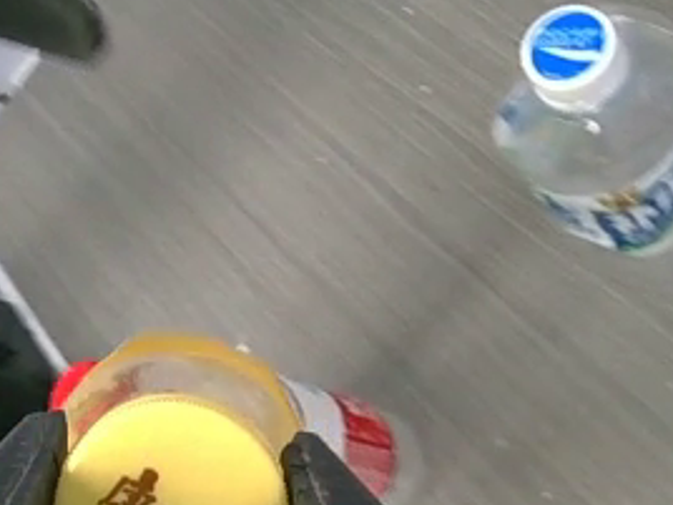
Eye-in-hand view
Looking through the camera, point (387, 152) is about 59.1 centimetres away.
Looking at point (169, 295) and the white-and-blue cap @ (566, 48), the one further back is point (169, 295).
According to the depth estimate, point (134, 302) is 64.4 centimetres from the camera.
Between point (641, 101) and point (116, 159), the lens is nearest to point (641, 101).
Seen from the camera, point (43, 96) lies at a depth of 74.0 centimetres.
